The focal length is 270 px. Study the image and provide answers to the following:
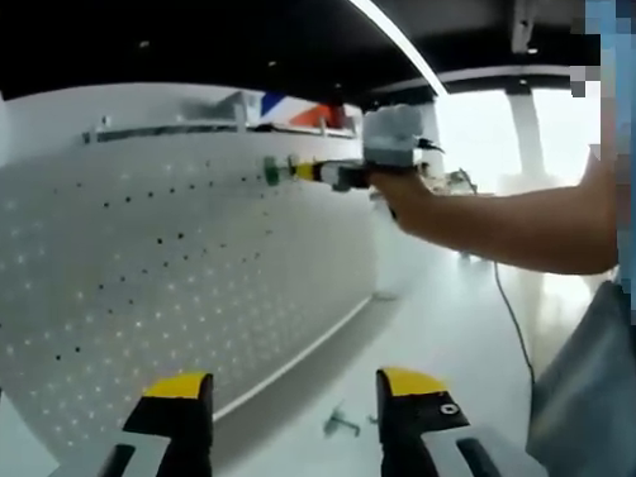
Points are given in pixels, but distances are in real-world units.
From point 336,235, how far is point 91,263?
408 mm

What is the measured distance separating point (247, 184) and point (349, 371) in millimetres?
319

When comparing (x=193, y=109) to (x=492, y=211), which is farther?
(x=193, y=109)

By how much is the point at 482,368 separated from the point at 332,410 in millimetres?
235

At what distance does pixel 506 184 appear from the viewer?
417.4 centimetres

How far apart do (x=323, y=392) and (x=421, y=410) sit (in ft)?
1.058

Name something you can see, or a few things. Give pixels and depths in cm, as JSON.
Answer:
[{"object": "mounting plate", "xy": [134, 280], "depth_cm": 22.7}, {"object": "white table", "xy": [438, 330], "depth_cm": 45.0}, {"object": "hook assembly", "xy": [289, 168], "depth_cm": 40.5}]

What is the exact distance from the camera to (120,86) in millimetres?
1871

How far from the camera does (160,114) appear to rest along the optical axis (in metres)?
2.290

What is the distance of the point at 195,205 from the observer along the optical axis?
0.284 metres

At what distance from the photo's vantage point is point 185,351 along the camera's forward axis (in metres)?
0.270

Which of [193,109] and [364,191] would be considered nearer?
[364,191]

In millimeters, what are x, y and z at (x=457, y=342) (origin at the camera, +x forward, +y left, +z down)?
(403, -250, 177)

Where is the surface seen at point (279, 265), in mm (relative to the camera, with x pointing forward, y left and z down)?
(392, 57, 39)

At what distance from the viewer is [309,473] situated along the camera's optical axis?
208 millimetres

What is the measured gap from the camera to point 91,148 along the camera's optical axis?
18.2 cm

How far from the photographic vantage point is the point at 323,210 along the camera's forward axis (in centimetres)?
47.6

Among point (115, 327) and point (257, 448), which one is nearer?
point (115, 327)
